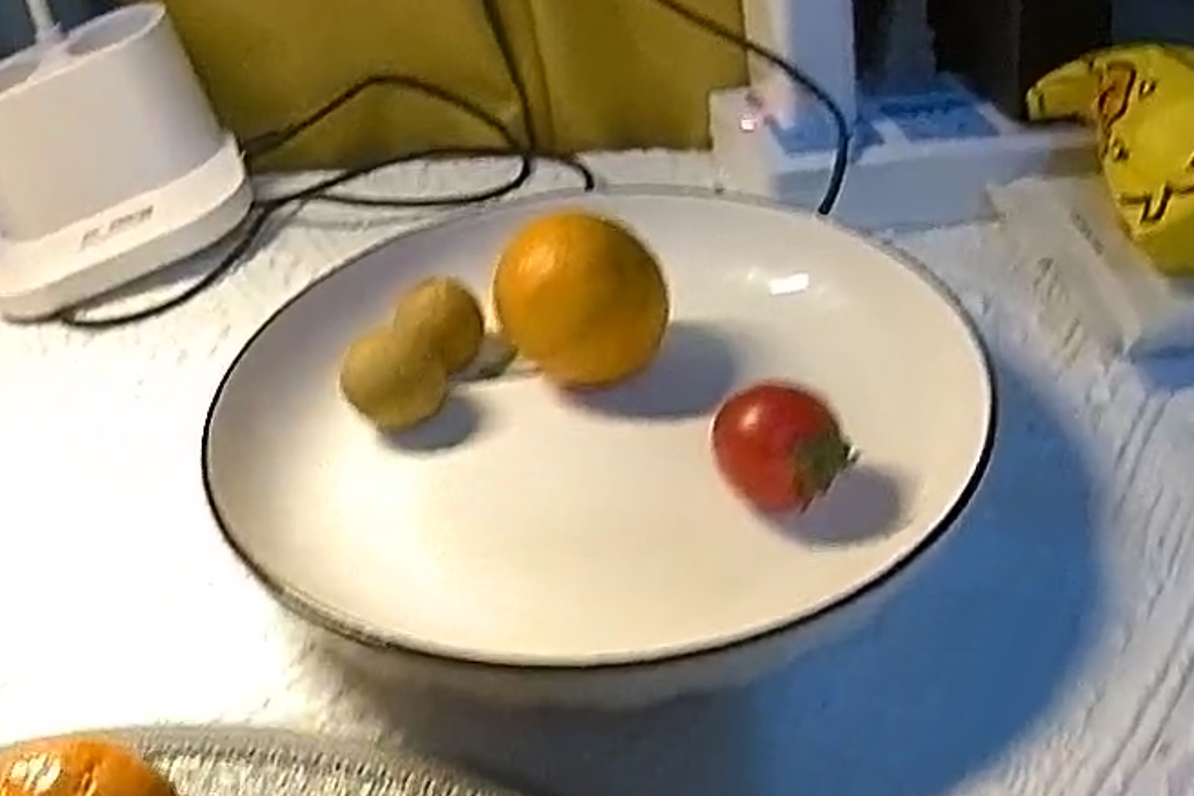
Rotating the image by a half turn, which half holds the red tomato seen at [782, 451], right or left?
Left
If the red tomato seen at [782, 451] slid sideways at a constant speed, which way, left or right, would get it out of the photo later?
Left
